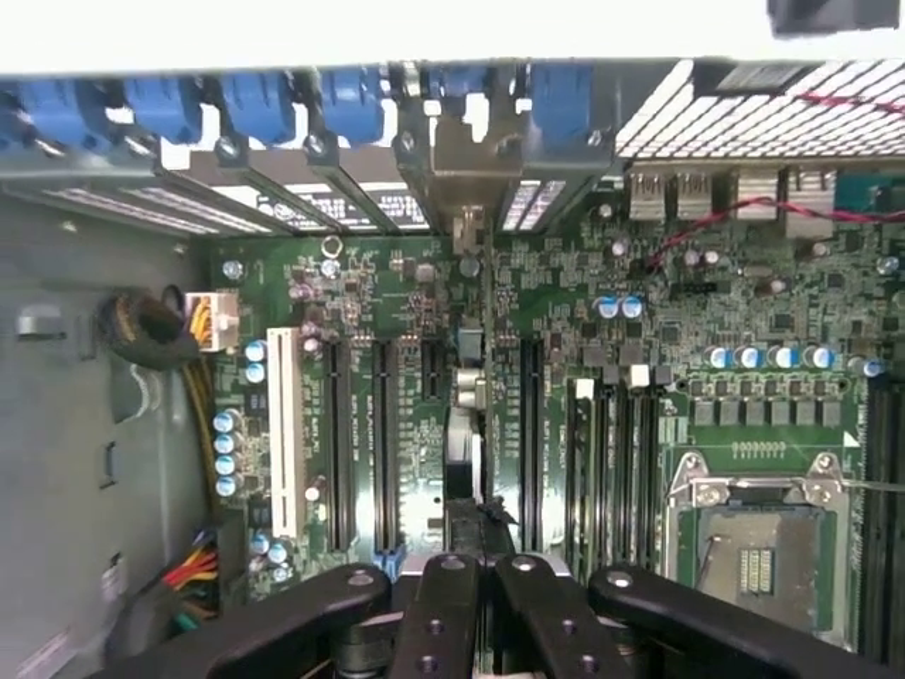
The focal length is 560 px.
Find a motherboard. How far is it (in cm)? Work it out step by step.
Location: (665, 406)
Opposite edges: (216, 365), (866, 418)
Size in the image = √((866 - 216)² + (418 - 365)²) = 652 px
Actual size ≈ 27.4 cm
Depth = focal length · actual size / size in the image = 560 · 27.4 / 652 = 23.5 cm
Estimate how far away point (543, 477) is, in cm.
23.5
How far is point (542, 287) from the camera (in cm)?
23.2
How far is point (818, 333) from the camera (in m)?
0.227
